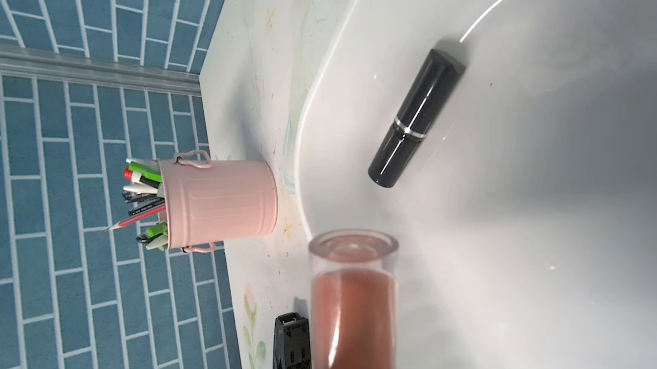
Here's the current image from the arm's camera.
Input: Does the black lipstick measure wider than 4 cm across? (yes/no)
Output: No.
Input: Depth-wise, which is further back, the pink pen cup or the black lipstick?
Output: The pink pen cup.
Input: How far do you reckon the black lipstick at (441, 70) is from the pink pen cup at (221, 196)? (in centimetres) A rough figure will do.
Output: 27 cm.
